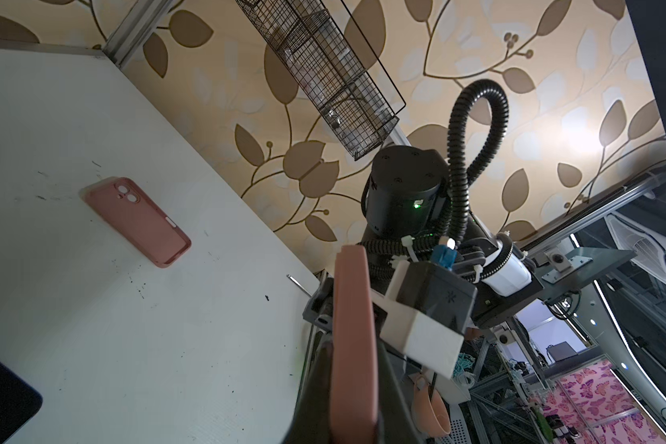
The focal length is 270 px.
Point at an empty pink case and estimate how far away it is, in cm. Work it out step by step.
Location: (137, 220)
Endpoints: (121, 234), (152, 201)
Span in the image = sqrt((152 - 121)**2 + (234 - 201)**2) = 45 px
Actual span ~ 7.4 cm
Depth = focal length * actual span / span in the image = 270 * 7.4 / 45 = 44.4 cm
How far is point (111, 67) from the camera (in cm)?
56.7
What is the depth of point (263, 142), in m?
0.704
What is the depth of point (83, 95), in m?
0.478
